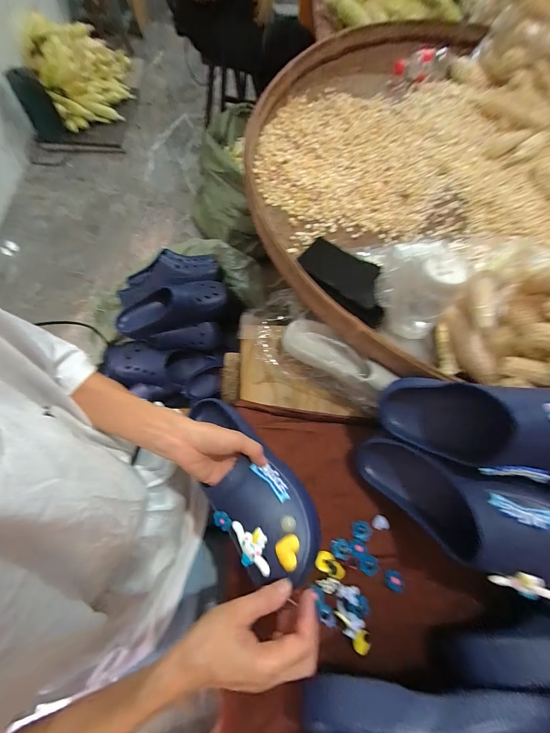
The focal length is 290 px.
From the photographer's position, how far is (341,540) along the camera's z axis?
42.2 centimetres

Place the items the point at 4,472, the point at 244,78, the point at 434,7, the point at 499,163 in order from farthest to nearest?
the point at 244,78 > the point at 434,7 > the point at 499,163 > the point at 4,472

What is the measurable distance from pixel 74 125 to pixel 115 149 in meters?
0.380

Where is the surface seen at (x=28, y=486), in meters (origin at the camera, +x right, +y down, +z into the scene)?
(-0.173, 0.084, 0.201)

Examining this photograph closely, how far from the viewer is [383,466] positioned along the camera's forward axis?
0.417 meters

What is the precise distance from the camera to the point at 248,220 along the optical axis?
1.328 m

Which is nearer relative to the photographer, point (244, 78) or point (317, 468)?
point (317, 468)

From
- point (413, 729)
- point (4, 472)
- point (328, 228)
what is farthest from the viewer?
point (328, 228)

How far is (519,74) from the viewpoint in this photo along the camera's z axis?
797 mm

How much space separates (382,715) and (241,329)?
20.64 inches

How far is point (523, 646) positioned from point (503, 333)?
0.383 m

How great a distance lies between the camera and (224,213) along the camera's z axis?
4.514 feet

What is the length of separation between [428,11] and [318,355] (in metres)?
1.464

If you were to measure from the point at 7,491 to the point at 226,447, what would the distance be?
0.195 metres

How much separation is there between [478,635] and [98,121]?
301.1 cm

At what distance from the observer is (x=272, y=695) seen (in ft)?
1.170

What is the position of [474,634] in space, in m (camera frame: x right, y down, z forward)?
(0.238, 0.320, 0.343)

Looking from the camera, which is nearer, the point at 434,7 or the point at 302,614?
the point at 302,614

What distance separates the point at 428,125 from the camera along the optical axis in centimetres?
78.0

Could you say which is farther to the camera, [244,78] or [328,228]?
[244,78]

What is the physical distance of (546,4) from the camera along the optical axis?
0.737 metres

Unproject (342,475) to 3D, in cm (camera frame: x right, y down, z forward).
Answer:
(10.9, 17.7, 46.4)

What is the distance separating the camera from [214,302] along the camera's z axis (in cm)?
76.5
